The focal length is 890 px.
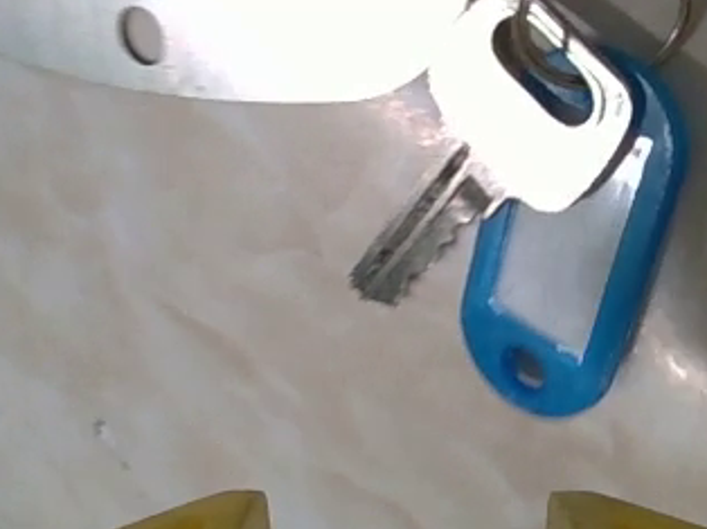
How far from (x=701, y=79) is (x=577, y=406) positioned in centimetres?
4.4

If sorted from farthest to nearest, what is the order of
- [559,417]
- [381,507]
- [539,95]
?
[381,507] → [559,417] → [539,95]

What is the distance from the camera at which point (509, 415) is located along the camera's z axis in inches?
4.92

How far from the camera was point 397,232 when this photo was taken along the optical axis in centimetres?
12.2

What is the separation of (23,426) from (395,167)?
5.02 inches

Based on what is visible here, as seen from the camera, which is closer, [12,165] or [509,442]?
[509,442]

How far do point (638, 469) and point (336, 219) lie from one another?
5.3 centimetres

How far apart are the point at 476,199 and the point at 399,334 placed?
0.027 m

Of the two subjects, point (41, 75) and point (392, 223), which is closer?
point (392, 223)

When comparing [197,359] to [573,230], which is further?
[197,359]

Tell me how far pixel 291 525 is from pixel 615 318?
84 millimetres

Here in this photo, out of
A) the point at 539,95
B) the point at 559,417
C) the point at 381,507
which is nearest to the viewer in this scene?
the point at 539,95

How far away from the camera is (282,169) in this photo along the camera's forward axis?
0.425ft

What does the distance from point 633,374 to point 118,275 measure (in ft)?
0.307

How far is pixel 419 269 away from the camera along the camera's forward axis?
123mm

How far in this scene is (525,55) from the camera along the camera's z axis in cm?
9.9

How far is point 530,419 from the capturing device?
0.123 metres

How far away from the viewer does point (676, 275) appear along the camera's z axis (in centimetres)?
10.2

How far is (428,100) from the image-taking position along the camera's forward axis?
11.1 centimetres

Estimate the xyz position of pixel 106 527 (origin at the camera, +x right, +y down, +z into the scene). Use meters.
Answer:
(-0.054, 0.058, 0.203)

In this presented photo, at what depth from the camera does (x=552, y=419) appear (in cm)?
12.1

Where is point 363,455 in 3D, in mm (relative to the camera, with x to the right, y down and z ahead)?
(2, 31, 146)

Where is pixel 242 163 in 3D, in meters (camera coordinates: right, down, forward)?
(-0.017, -0.015, 0.133)
